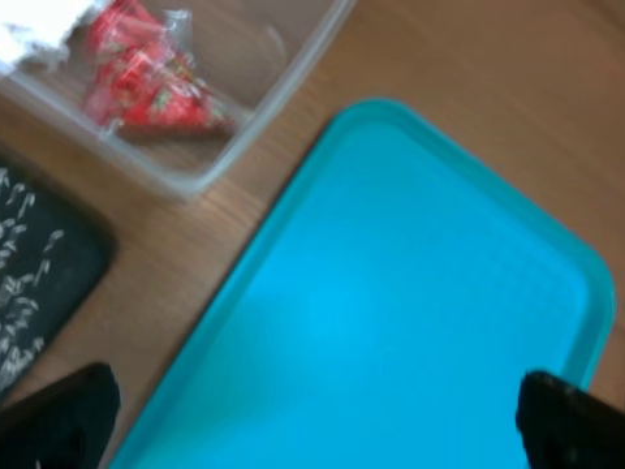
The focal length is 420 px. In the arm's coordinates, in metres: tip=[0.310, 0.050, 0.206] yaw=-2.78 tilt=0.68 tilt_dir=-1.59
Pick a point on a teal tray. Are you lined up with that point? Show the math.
Teal tray: at (412, 291)
Where the gripper would land, going straight down: (228, 332)
Gap right in the picture ≈ 0.142 m
Gap up in the picture ≈ 0.032 m
Picture right, in the arm's axes = (cos(yaw), sin(yaw)) = (cos(-2.78), sin(-2.78)) = (-0.935, -0.354)
Picture up, in the arm's axes = (-sin(yaw), cos(yaw)) = (0.354, -0.935)
Move = gap right × picture right + gap up × picture up = 0.142 × (-0.935, -0.354) + 0.032 × (0.354, -0.935) = (-0.121, -0.080) m
New position = tip + move = (0.310, 0.050) + (-0.121, -0.080) = (0.189, -0.030) m
Length of the move = √((-0.121)² + (-0.080)²) = 0.145 m
Lined up (within 0.02 m)? 0.145 ≥ 0.02, so no
